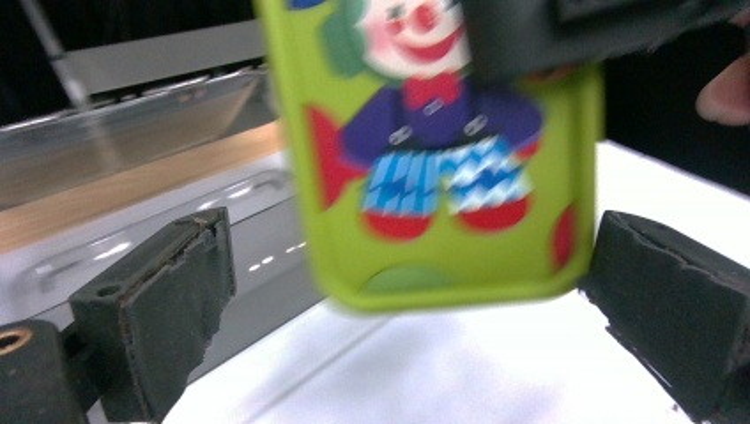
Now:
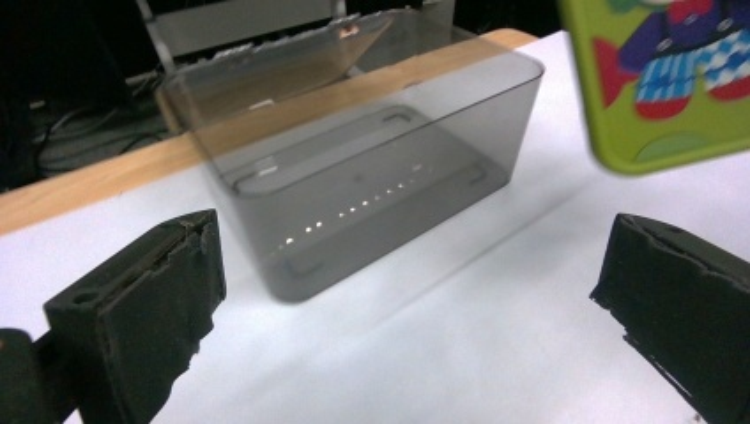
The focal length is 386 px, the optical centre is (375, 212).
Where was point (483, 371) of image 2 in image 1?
out of view
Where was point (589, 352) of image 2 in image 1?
out of view
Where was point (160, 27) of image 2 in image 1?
[71, 64]
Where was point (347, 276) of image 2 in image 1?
hidden
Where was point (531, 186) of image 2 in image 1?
hidden
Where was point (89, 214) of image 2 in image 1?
out of view
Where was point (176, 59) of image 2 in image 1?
[92, 97]
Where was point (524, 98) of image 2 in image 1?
hidden
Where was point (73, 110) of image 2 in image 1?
out of view
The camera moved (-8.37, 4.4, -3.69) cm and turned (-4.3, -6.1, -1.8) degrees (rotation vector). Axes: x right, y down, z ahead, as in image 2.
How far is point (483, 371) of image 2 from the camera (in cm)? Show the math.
Same point in image 1: out of view, so can't triangulate
Depth by eye ~ 21.8 cm
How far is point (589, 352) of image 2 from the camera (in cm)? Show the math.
Same point in image 1: out of view, so can't triangulate
Depth by eye ~ 22.4 cm
